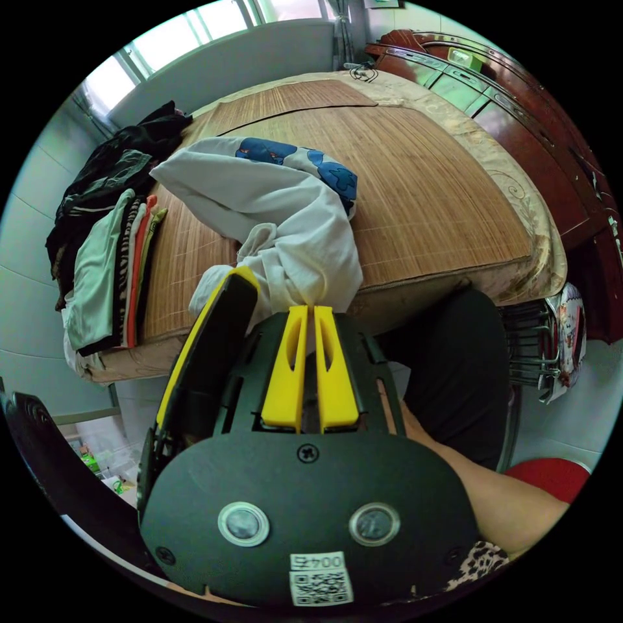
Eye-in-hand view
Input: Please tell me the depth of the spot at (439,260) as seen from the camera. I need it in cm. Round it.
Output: I'd say 28 cm.
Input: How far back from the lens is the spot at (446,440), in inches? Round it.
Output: I'd say 7 in.
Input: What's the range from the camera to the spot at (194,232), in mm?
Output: Looks like 356 mm.
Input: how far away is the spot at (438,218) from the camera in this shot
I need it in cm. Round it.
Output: Maybe 29 cm.
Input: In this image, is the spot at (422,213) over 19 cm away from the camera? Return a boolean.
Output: True
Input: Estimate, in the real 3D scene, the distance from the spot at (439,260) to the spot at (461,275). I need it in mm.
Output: Roughly 58 mm.
